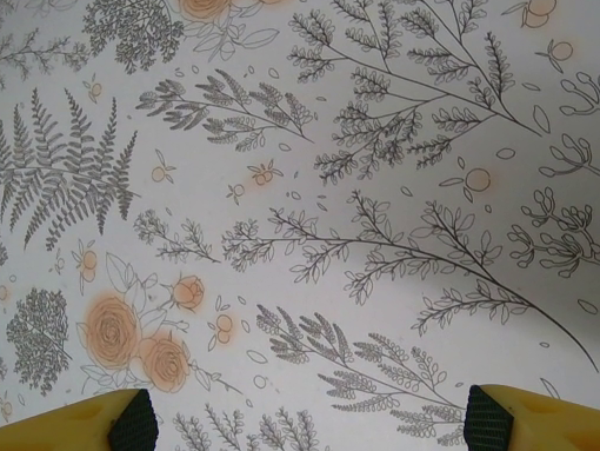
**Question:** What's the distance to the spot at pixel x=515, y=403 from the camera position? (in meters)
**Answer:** 0.079 m

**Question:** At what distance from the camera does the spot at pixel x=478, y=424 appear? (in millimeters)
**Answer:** 87 mm

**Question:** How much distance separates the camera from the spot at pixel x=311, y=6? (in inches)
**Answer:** 8.4 in

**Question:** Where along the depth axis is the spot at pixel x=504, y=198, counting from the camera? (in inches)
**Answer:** 6.8 in

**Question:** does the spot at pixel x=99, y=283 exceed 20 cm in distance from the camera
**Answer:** yes

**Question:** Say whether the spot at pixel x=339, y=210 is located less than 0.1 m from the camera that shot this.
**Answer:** no

